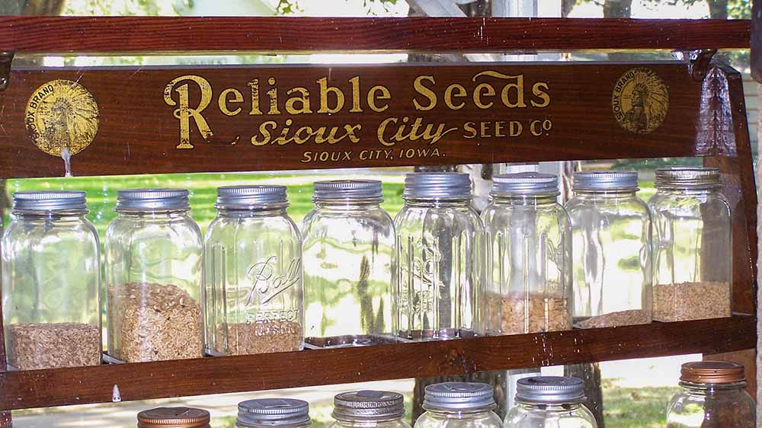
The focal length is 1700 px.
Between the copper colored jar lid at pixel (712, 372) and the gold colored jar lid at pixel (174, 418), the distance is 0.61 meters.
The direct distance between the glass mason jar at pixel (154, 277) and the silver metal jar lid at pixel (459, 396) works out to 0.34 meters.
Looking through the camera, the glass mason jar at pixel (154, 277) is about 1.74 meters away.
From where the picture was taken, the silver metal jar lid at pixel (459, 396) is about 1.76 meters away.
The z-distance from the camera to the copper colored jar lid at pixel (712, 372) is 1.91 meters.
